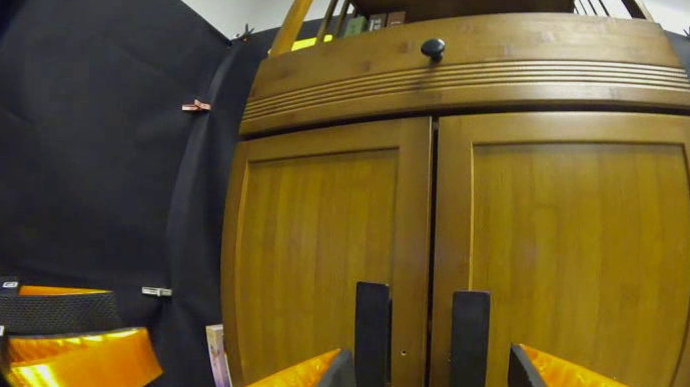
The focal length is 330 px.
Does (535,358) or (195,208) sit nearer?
(535,358)

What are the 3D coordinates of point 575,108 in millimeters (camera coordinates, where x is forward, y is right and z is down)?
(236, 210, -97)

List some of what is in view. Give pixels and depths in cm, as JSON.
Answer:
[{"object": "wooden shoe cabinet", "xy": [577, 258], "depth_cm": 20.7}, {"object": "round knob", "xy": [432, 48], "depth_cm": 30.4}]

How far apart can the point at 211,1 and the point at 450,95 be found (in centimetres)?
199.1

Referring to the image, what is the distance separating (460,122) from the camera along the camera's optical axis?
0.940 ft

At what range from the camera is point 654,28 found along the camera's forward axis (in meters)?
0.193

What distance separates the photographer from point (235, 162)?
422 mm

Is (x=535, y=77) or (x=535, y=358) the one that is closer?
(x=535, y=358)

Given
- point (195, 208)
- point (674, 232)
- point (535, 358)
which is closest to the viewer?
point (535, 358)

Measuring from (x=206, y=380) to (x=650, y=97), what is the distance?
1346 mm

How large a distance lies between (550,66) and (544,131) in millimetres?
89

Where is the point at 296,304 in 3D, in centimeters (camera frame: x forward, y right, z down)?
(33.6, -5.9, 13.7)

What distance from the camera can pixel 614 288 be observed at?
183 mm

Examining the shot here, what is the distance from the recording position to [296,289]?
13.35 inches

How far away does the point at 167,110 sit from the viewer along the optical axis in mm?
957

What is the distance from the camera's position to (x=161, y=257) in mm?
904

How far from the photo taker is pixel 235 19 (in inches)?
68.21

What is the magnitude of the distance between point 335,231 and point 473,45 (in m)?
0.276
